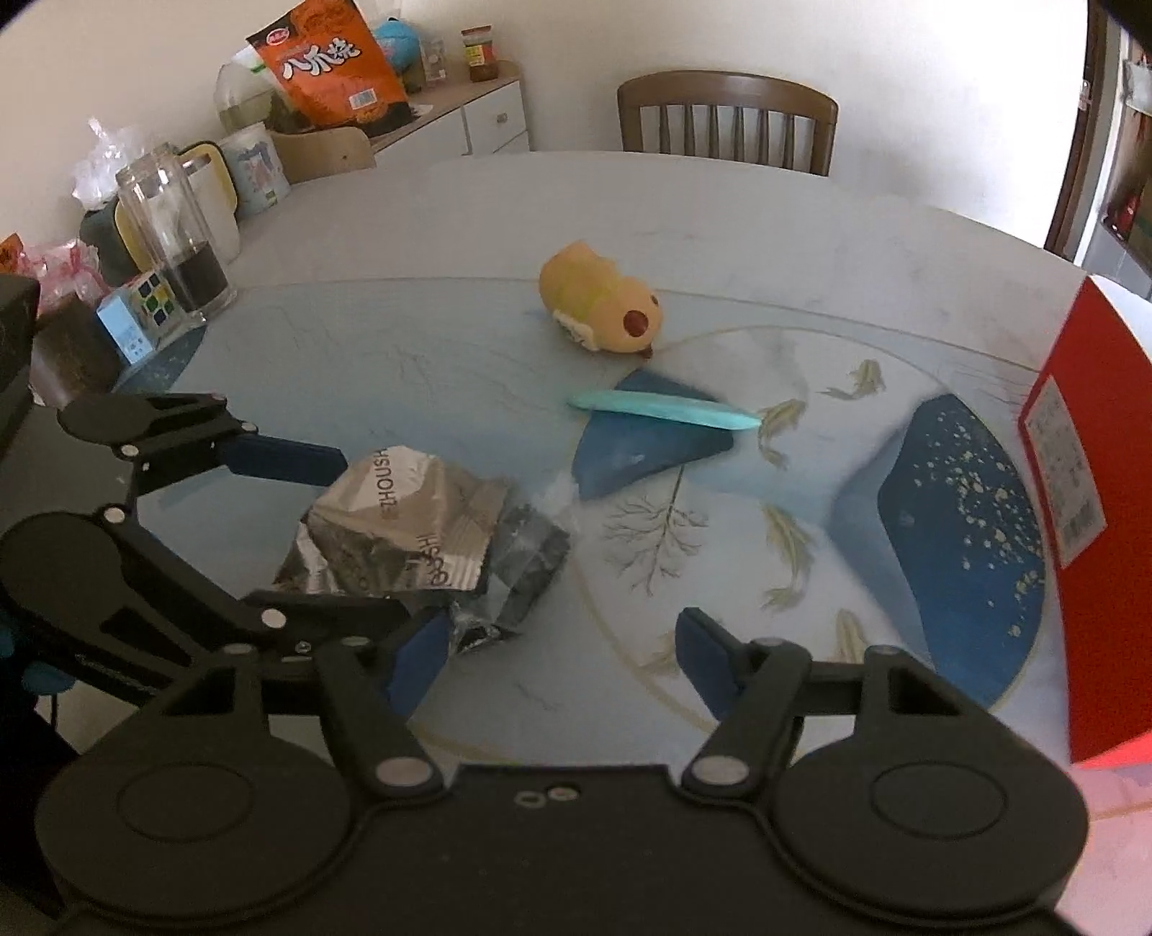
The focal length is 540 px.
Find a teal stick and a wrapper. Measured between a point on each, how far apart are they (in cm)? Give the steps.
Teal stick: pixel (663, 411), depth ≈ 25.6 cm
Wrapper: pixel (404, 519), depth ≈ 17.9 cm
Offset in the image plane ≈ 11.4 cm
Depth offset = 25.6 - 17.9 = 7.7 cm
Distance = √(offset in the image plane² + depth offset²) = √(11.4² + 7.7²) = 13.8 cm
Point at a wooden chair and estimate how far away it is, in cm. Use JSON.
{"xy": [727, 90], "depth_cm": 81.8}
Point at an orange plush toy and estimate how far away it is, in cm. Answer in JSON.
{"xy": [602, 307], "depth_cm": 26.4}
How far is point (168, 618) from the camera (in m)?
0.115
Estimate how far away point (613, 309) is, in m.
0.263
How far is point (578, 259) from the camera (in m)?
0.276
